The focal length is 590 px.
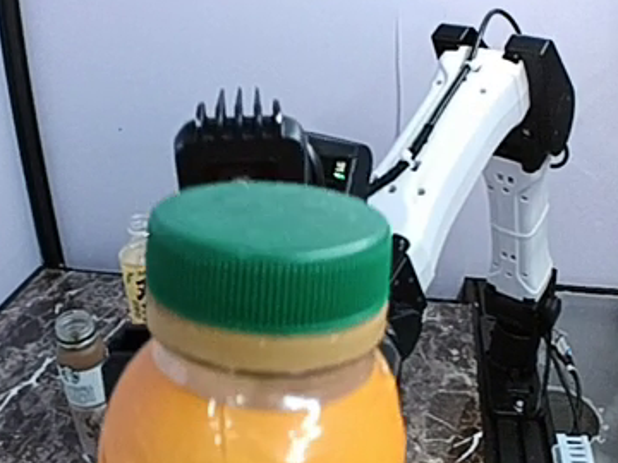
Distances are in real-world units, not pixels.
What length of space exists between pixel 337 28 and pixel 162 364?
30.43 inches

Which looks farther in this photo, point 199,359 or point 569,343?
point 569,343

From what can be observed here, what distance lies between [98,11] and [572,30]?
0.696 metres

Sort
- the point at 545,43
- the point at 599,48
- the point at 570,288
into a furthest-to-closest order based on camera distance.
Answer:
1. the point at 570,288
2. the point at 599,48
3. the point at 545,43

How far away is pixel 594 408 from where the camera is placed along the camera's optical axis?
2.081ft

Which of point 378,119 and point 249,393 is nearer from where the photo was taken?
point 249,393

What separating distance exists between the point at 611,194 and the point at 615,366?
26.5cm

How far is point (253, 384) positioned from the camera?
0.085 metres

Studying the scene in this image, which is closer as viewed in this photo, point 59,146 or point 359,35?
point 359,35

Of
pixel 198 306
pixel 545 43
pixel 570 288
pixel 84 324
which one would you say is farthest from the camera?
pixel 570 288

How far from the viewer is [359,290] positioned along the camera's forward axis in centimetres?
8.5

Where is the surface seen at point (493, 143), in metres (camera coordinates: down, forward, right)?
(-0.062, 0.391, 0.127)

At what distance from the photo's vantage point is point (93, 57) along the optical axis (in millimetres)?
867

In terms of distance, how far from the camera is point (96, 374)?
52.5cm

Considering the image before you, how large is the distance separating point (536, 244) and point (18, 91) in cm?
81.6

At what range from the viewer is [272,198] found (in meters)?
0.100

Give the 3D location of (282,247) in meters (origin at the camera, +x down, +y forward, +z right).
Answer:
(0.002, 0.081, -0.004)

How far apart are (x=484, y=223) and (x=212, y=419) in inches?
33.90

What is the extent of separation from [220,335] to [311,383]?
1.6cm

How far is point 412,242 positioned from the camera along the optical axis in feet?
1.084

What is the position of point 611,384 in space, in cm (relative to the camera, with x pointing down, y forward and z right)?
(18.7, 67.3, 39.4)

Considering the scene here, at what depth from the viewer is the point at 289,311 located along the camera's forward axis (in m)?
0.080

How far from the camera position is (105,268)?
1.043m
